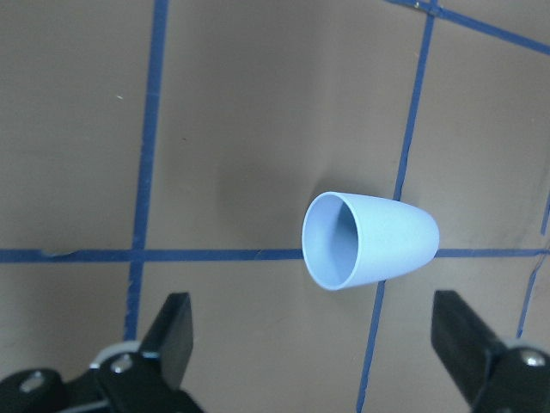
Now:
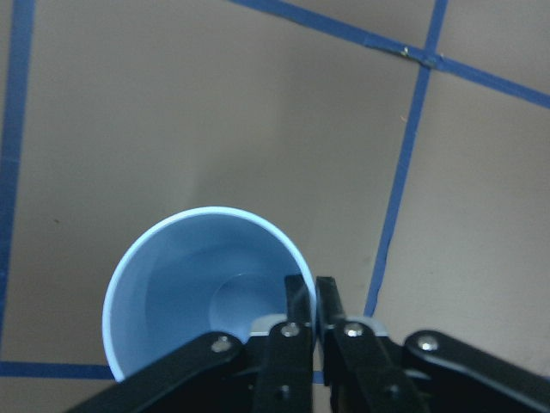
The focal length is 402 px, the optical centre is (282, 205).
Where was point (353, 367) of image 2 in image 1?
on the gripper
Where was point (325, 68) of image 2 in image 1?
[362, 18]
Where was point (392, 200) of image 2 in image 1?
[410, 119]
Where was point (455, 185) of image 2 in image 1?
[453, 106]
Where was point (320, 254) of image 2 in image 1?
[363, 161]
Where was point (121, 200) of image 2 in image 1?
[227, 123]
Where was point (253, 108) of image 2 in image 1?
[314, 50]
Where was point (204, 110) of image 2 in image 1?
[281, 52]
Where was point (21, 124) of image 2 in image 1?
[159, 66]
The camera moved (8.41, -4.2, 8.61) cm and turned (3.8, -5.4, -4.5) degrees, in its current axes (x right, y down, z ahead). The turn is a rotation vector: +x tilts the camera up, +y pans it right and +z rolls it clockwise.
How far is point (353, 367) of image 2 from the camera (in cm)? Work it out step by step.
Same point in image 1: it moves with the camera, so can't triangulate
Estimated depth: about 9.6 cm
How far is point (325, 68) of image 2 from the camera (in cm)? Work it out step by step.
Same point in image 1: (362, 18)
Lens distortion: small
With the camera's turn undone = (362, 18) rotated by (-3.8, 5.4, 4.5) degrees = (413, 54)
Shift in x = 413 - 325 = 88 px
Pixels from centre = 413 - 282 = 131 px
Depth = (focal length * move right - pixels from centre * move ahead) / shift = (402 * 8.41 - 131 * 8.61) / 88 = (3380.82 - 1127.91) / 88 = 2252.91 / 88 = 25.6 cm
